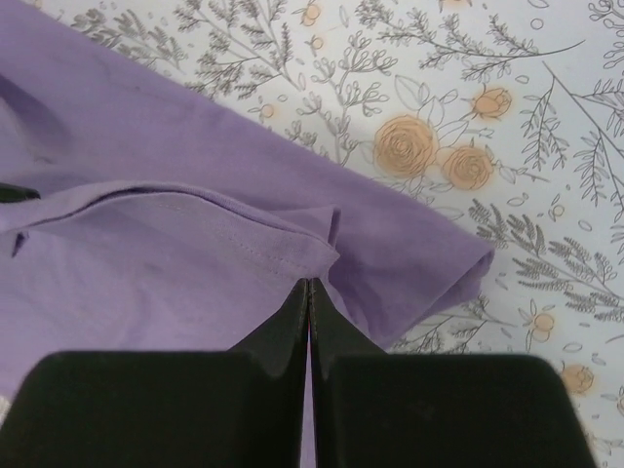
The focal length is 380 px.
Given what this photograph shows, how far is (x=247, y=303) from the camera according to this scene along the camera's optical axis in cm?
28.7

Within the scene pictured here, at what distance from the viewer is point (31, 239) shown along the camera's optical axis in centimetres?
33.2

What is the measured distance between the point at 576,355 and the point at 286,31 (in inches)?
10.81

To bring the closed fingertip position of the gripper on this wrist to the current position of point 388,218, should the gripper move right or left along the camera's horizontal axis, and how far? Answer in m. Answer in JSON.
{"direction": "right", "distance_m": 0.049}

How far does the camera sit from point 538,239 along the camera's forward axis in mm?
226

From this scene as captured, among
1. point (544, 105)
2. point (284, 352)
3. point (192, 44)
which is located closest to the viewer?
point (284, 352)

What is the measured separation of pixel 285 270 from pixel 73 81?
266mm

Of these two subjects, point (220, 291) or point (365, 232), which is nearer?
point (365, 232)

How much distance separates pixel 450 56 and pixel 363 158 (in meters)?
0.080

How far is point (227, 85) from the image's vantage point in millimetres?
271

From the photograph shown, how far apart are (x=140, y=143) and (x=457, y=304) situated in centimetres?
25.6

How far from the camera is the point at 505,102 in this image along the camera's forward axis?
0.734ft

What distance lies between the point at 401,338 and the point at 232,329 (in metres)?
0.127

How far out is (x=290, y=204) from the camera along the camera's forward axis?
0.260 m

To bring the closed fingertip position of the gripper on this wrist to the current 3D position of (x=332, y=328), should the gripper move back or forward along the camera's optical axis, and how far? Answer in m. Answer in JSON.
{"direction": "back", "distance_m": 0.055}

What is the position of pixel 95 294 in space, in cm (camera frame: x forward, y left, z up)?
(32.5, 18.6, -4.8)

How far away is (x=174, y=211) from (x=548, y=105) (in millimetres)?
212

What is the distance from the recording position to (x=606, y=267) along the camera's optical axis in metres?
0.218

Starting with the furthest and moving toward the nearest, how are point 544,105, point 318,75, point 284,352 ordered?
point 318,75 > point 544,105 > point 284,352

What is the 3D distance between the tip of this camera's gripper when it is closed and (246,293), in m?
0.147

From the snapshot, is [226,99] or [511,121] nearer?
[511,121]

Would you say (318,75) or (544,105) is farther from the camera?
(318,75)

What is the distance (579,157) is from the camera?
0.216 meters

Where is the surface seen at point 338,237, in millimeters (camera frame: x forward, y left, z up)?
(246, -17, 1)

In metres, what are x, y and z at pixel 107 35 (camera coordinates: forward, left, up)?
(0.294, 0.159, 0.158)

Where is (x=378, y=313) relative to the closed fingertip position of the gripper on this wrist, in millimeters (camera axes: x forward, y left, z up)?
(97, -44, -29)

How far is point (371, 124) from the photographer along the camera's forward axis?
24.6 cm
